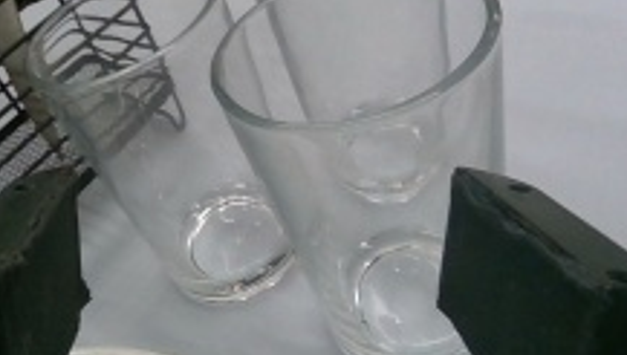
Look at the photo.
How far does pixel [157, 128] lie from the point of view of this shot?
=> 6.6 inches
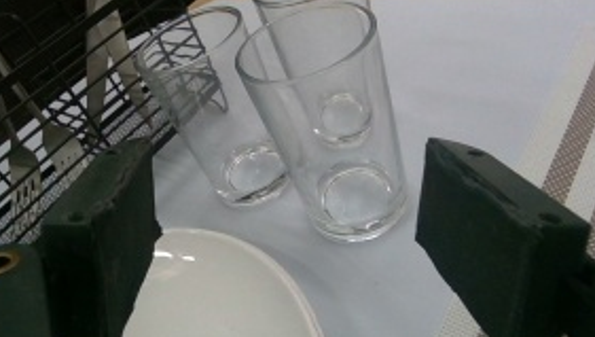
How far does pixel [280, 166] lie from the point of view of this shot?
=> 10.9 inches
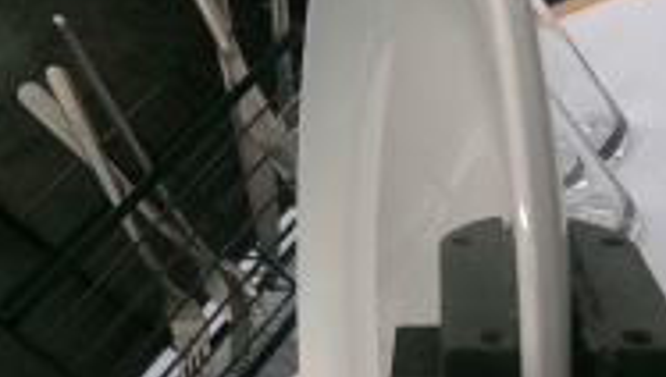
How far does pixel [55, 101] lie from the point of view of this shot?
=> 17.1 inches
